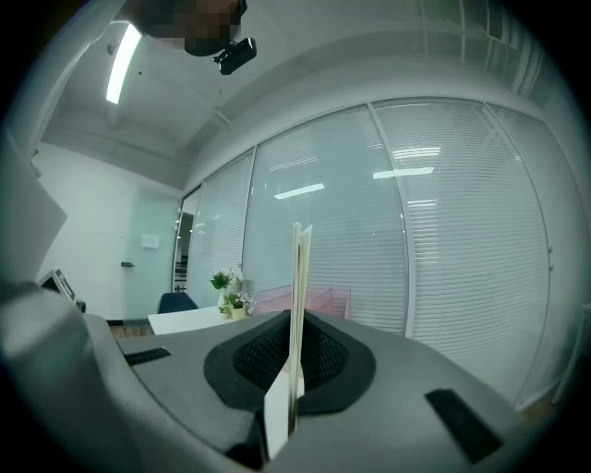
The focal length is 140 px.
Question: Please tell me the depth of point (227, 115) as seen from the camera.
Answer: Roughly 192.1 centimeters.

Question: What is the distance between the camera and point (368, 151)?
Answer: Somewhere near 75.8 centimeters.

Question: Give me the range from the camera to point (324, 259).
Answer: I'd say 77.0 centimeters.

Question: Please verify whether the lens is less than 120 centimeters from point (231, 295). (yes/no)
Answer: yes

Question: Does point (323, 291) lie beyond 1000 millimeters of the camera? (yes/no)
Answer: no

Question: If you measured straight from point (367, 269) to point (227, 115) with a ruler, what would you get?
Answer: Roughly 314.4 centimeters in a straight line.

